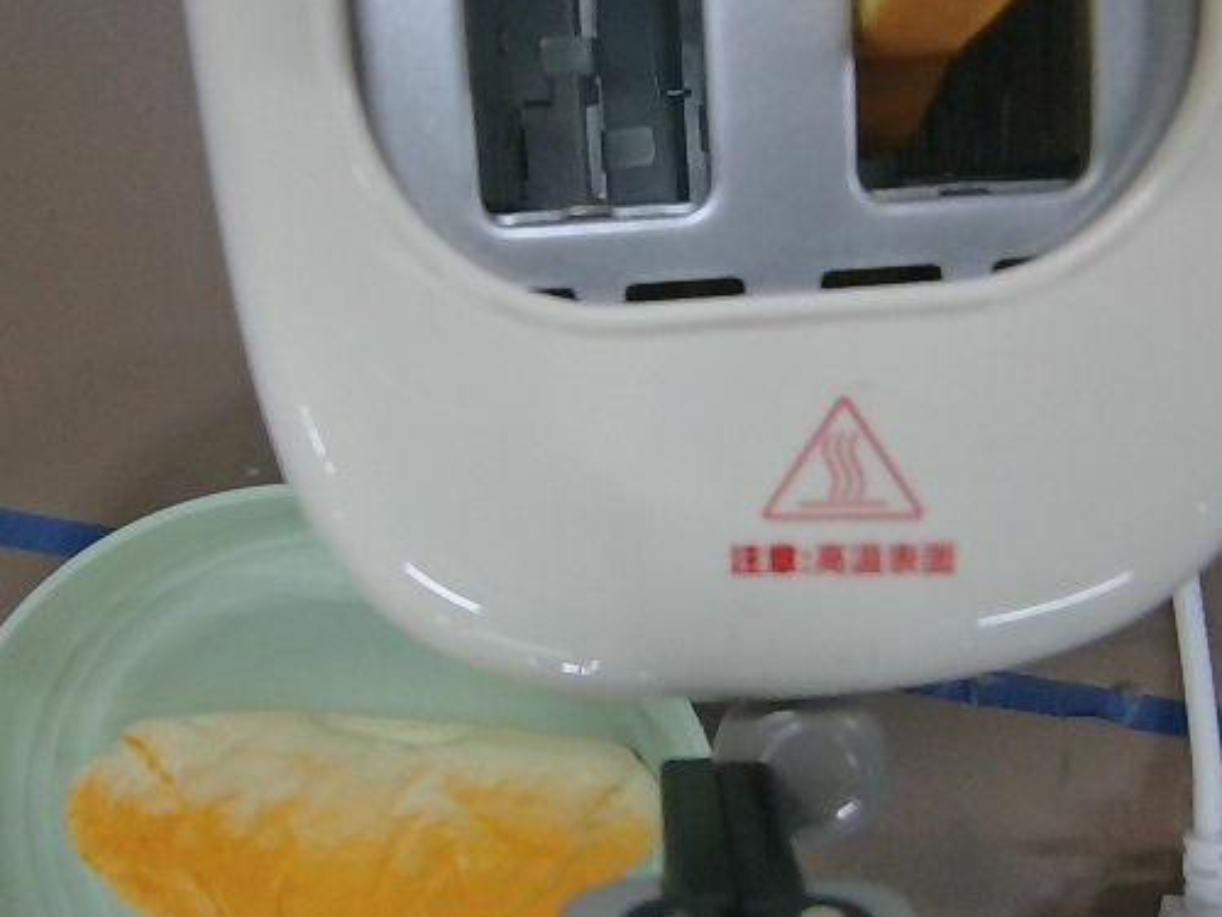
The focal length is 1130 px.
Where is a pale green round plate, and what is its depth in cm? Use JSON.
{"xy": [211, 607], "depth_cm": 28.4}
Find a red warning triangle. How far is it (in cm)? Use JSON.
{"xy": [846, 478], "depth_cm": 12.5}
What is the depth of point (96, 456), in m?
0.286
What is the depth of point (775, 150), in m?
0.125
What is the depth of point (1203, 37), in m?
0.119
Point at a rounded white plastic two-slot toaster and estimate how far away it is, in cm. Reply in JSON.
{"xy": [661, 387], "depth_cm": 12.4}
